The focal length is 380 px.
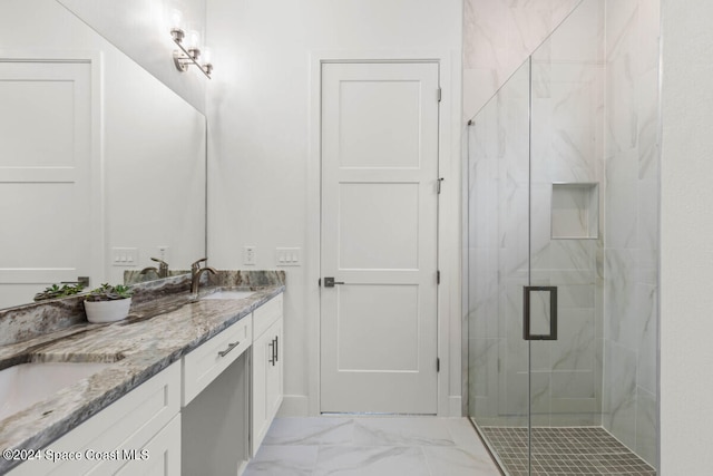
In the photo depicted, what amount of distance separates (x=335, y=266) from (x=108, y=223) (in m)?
1.35

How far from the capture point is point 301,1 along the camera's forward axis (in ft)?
8.40

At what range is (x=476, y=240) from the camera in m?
2.39

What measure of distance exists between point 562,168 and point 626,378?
0.80m

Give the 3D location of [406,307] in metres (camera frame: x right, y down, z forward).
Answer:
(0.34, 0.47, 2.57)

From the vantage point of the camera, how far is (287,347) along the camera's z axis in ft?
8.44

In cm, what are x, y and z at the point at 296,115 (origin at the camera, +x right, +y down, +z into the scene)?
(-40, -83, 257)

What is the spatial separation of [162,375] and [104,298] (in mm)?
701

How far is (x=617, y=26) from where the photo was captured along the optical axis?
4.30ft

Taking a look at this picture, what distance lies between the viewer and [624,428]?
51.3 inches

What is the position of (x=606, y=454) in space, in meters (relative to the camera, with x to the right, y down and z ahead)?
(0.86, 0.75, 1.31)

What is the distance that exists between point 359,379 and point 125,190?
180cm

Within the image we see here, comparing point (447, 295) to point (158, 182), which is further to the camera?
point (447, 295)

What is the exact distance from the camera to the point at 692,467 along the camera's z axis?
2.17 feet

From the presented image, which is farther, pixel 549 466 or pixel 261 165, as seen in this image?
pixel 261 165

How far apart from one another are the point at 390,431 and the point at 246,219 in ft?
5.44

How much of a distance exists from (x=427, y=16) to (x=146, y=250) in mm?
2278

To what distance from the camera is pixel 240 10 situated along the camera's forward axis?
2570 millimetres

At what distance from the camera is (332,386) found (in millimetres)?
2568

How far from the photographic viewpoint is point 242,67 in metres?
2.57

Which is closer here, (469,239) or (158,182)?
(158,182)

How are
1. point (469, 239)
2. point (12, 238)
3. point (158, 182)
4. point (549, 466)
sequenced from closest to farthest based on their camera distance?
point (12, 238), point (549, 466), point (158, 182), point (469, 239)

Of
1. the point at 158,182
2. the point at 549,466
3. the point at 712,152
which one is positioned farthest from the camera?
the point at 158,182
